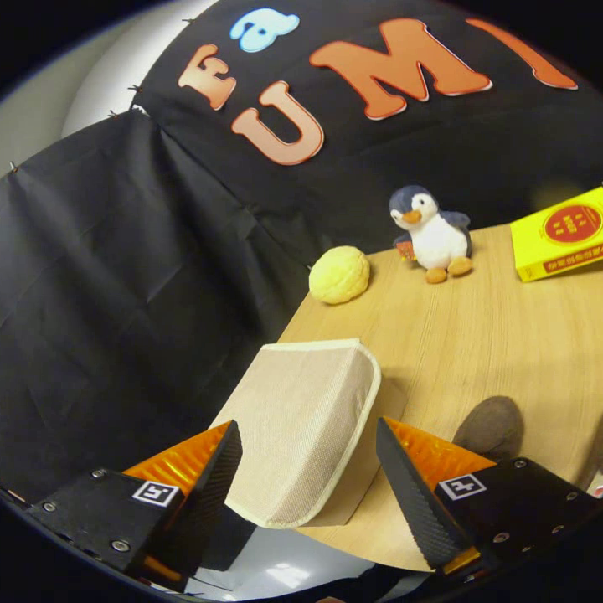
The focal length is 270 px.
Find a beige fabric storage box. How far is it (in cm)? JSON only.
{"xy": [296, 394], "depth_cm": 30.8}
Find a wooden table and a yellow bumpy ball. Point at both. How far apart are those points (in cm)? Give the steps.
Wooden table: pixel (513, 335), depth ~ 34.6 cm
Yellow bumpy ball: pixel (339, 273), depth ~ 67.1 cm
Gap across the image ~ 29.1 cm
Depth gap = 67.1 - 34.6 = 32.5 cm
Distance = sqrt(gap across the image**2 + depth gap**2) = sqrt(29.1**2 + 32.5**2) = 43.6 cm
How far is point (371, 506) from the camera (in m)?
0.279
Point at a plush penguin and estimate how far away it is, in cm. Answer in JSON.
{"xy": [434, 230], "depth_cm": 51.9}
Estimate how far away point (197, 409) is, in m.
0.945
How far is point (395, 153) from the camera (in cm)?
60.8
